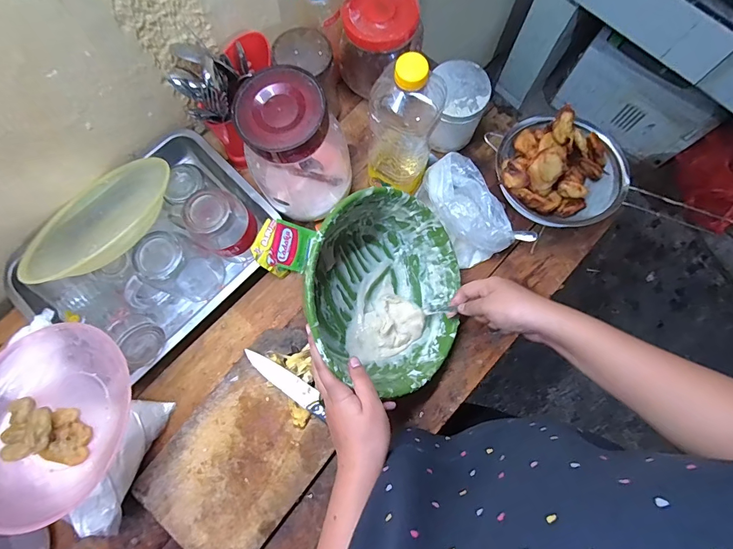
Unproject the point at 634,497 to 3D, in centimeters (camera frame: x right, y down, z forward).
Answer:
(14.9, 12.4, 22.0)

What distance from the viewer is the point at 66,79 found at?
45.6cm

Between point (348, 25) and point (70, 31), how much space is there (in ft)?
1.049

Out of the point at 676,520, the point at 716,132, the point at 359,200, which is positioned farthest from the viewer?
the point at 716,132

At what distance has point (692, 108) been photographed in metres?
1.145

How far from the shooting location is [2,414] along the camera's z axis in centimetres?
47.4

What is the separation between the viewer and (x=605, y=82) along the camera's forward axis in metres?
1.267

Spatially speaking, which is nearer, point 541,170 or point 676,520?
point 676,520

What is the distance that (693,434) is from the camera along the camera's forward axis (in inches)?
12.92

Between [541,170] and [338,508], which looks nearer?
[338,508]

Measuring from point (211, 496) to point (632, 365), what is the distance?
19.98 inches

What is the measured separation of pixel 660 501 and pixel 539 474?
0.268 feet

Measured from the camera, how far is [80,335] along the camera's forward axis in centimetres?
49.1

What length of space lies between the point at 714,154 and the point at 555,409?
3.026 feet

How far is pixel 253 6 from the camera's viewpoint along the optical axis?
56.8 cm

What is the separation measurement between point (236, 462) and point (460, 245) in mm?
426

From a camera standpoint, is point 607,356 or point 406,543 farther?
point 607,356

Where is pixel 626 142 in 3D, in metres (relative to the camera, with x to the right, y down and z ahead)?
(0.918, -0.467, 1.394)

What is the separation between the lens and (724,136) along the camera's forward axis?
3.793 feet

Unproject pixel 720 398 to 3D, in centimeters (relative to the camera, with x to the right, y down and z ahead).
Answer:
(28.5, 10.0, 31.7)

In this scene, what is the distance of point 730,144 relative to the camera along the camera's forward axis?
3.807 ft

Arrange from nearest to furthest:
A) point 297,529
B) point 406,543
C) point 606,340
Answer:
point 406,543, point 606,340, point 297,529

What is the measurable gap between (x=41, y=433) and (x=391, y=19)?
0.670 m
